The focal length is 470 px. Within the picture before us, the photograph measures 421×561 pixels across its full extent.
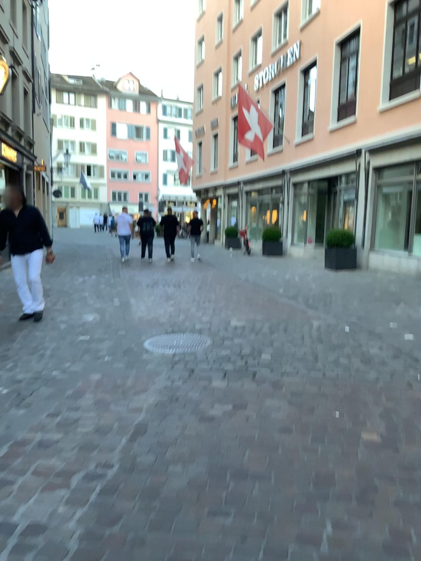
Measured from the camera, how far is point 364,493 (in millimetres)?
2188

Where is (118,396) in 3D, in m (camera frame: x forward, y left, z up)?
(3.36, 0.66, -0.88)

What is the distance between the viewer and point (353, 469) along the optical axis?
2.40 meters

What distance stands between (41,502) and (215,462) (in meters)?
0.85

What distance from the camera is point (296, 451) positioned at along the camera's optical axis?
8.43 feet

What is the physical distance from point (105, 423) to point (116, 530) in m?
1.07

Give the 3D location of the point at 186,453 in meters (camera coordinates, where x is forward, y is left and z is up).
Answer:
(2.52, 0.13, -0.97)

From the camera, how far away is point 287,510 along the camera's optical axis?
2031 millimetres

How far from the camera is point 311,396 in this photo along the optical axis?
344cm

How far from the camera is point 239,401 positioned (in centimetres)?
331

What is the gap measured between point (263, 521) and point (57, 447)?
1246mm

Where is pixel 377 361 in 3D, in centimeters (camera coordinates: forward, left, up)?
(441, -158, -82)

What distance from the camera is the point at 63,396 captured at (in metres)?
3.35

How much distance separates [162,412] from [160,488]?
36.2 inches

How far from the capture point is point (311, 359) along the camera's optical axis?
4445 millimetres

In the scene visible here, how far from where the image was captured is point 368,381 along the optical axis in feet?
12.6
